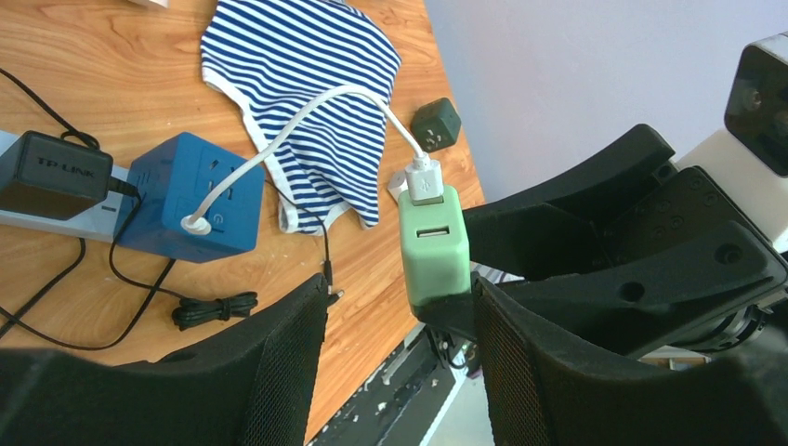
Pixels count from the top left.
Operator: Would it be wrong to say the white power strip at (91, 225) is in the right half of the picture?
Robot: yes
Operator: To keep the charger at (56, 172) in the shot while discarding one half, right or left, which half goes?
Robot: right
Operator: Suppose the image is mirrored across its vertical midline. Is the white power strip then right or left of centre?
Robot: right
